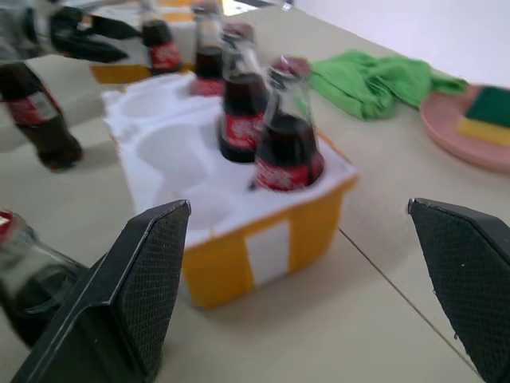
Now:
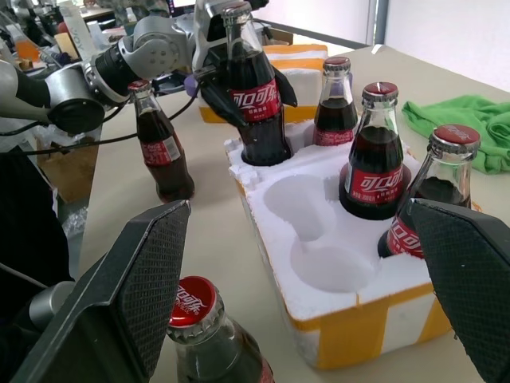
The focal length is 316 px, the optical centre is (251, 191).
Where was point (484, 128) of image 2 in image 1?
[362, 80]
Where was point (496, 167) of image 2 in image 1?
[370, 113]
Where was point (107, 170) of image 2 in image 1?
out of view
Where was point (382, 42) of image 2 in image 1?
[291, 3]
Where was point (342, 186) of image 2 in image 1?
[219, 133]
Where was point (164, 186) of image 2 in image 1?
[43, 149]
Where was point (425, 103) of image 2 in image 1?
[319, 59]
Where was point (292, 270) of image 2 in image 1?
hidden
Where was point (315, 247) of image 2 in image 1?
[187, 193]
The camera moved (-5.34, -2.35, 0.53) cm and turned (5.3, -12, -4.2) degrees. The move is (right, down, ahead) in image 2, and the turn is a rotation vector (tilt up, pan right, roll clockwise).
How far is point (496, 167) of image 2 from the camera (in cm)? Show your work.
In image 1: (370, 113)
Lens distortion: small
Without the rotation = (370, 113) rotated by (-5.3, 12, 4.2) degrees = (455, 149)
Disparity in x = 455 - 496 = -41 px
Pixels from centre = 455 - 251 = 204 px
Depth = (focal length * move right - pixels from centre * move ahead) / disparity = (316 * (-5.34) - 204 * 0.53) / (-41) = (-1687.44 - 108.12) / (-41) = -1795.56 / (-41) = 43.8 cm
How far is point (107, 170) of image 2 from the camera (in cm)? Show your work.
In image 1: out of view, so can't triangulate
Depth: about 56.8 cm
